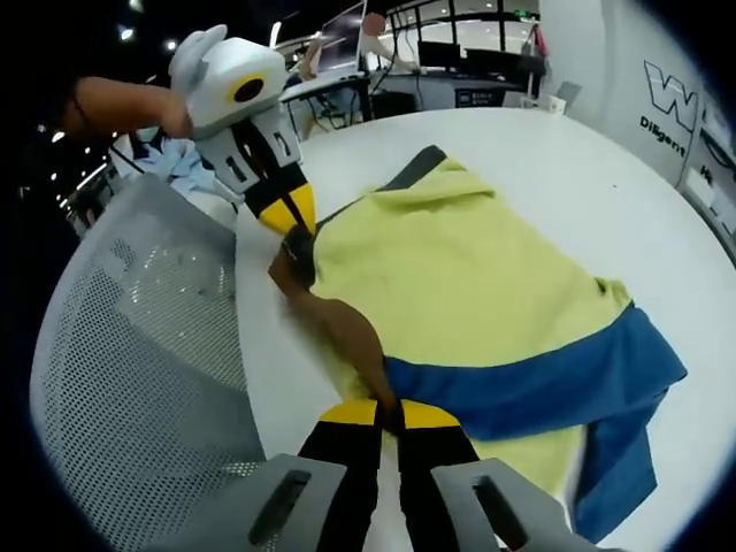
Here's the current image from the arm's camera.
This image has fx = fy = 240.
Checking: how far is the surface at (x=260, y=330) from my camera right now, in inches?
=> 7.0 inches
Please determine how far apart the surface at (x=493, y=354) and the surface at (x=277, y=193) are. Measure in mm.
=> 195 millimeters
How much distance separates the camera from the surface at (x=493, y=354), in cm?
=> 13.3 centimeters
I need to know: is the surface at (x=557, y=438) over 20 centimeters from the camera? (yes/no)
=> No
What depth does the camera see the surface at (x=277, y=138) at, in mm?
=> 167 millimeters
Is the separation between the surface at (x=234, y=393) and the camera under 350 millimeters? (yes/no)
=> Yes
